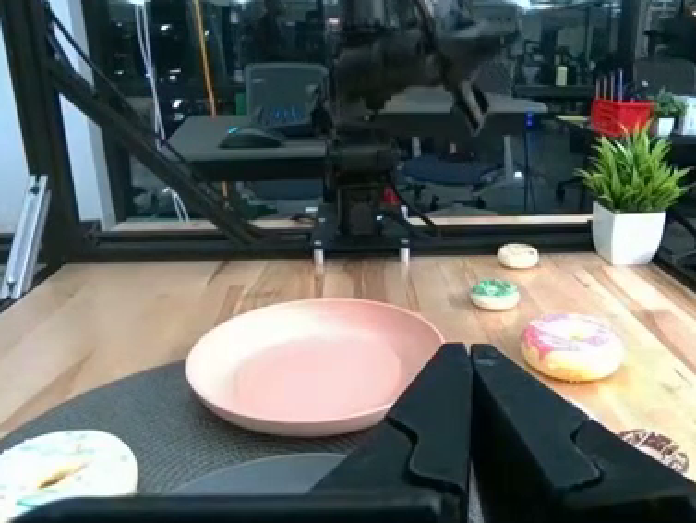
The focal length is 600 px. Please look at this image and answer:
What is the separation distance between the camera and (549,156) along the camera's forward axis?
3.296m

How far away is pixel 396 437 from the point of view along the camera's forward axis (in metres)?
0.069

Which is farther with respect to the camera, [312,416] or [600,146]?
[600,146]

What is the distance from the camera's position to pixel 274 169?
1.144m

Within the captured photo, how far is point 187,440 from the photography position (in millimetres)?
409

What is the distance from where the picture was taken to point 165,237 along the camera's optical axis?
0.801 m

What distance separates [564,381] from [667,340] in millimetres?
137

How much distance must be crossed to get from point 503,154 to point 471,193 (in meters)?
0.279

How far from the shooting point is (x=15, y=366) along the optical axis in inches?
20.63

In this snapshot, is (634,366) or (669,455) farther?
(634,366)

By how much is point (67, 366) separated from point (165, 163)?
0.969 feet

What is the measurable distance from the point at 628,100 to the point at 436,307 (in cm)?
215.4

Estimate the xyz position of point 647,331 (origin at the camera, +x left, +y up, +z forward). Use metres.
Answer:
(-0.285, -0.067, 0.541)

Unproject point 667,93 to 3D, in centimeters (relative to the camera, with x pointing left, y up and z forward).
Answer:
(-132.6, 69.9, 235.2)

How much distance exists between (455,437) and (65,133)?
771 millimetres

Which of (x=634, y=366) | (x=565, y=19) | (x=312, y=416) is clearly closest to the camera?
(x=312, y=416)

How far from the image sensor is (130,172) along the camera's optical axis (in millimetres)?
3293

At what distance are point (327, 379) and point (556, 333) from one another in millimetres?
193

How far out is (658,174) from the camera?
67.8 cm

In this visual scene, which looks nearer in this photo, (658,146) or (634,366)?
(634,366)

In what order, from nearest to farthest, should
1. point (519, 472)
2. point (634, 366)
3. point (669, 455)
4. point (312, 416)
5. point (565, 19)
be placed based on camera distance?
point (519, 472)
point (669, 455)
point (312, 416)
point (634, 366)
point (565, 19)

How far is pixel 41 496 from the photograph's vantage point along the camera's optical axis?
328 millimetres

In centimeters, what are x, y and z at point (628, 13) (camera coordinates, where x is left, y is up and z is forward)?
(-158.9, 140.3, 322.9)
